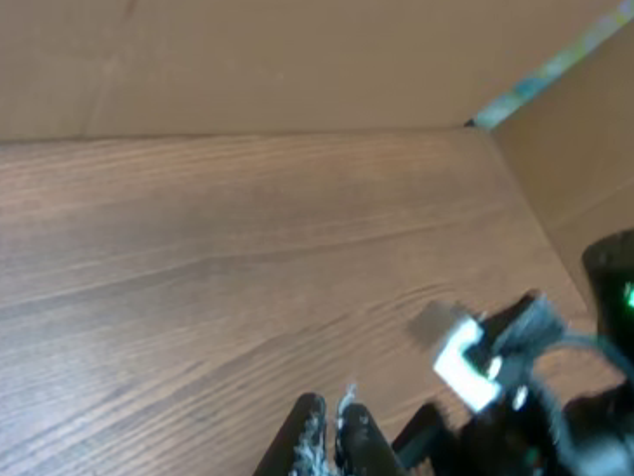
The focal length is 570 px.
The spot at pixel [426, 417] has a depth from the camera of 30 centimeters.
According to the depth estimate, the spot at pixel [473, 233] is 88 centimeters from the camera.
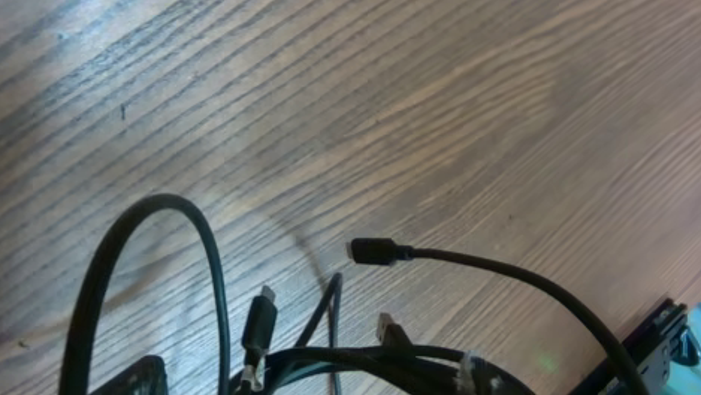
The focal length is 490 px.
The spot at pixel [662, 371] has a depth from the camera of 53 centimeters.
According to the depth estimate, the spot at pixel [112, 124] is 21 centimeters from the camera.
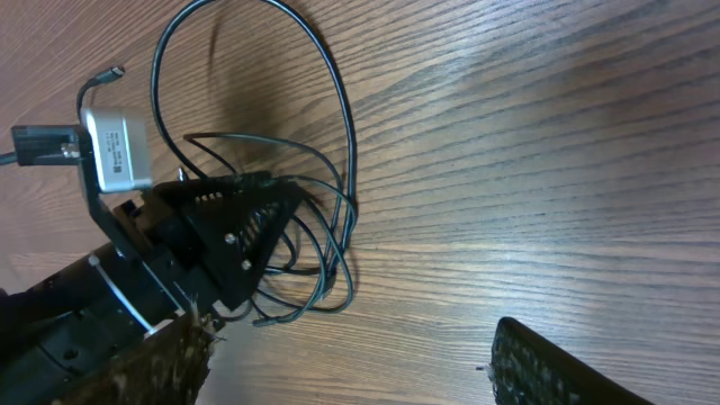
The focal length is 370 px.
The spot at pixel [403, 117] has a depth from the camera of 24 centimeters.
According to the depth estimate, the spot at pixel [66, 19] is 35 centimeters from the camera.
